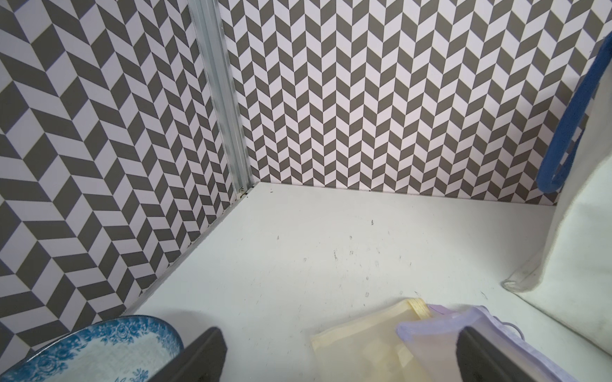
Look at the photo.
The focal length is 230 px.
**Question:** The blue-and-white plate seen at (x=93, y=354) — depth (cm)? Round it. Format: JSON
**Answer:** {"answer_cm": 19}

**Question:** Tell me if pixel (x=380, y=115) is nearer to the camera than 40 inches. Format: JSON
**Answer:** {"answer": true}

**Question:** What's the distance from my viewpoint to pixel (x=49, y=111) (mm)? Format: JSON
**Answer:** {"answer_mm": 244}

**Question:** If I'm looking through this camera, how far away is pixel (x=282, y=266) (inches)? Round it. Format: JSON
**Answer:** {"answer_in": 12}

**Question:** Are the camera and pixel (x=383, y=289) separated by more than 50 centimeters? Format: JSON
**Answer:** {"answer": false}

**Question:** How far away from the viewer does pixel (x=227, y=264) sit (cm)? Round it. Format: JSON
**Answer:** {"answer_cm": 32}

